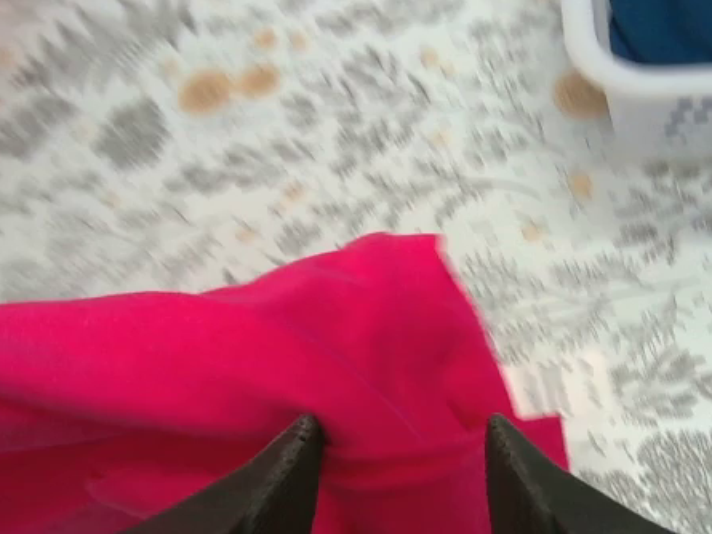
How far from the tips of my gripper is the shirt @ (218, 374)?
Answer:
1.8 inches.
